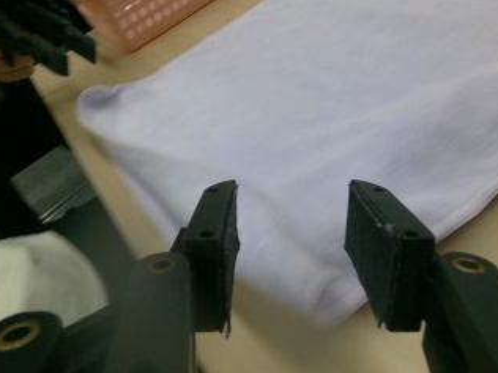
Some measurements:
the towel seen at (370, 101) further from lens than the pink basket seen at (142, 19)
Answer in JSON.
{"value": false}
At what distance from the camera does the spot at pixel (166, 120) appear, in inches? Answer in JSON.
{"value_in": 13.3}
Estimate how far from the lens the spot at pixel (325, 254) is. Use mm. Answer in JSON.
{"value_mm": 193}
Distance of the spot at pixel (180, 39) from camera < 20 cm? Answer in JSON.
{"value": false}
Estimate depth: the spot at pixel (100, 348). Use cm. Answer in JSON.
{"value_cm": 6.1}
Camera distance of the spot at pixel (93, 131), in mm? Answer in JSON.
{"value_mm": 371}
